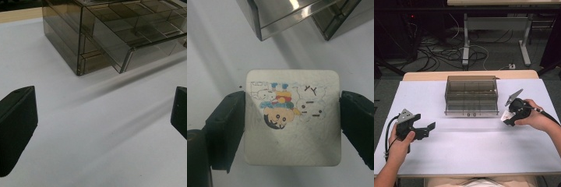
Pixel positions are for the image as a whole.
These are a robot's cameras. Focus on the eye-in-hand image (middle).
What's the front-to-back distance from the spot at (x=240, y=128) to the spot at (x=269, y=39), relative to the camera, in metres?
around 0.085 m
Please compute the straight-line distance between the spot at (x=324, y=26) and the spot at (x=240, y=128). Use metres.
around 0.128 m
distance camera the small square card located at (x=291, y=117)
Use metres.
around 0.088 m
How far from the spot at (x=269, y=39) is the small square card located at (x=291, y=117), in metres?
around 0.104 m
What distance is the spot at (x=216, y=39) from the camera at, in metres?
around 0.161 m
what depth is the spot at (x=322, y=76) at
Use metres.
around 0.091 m
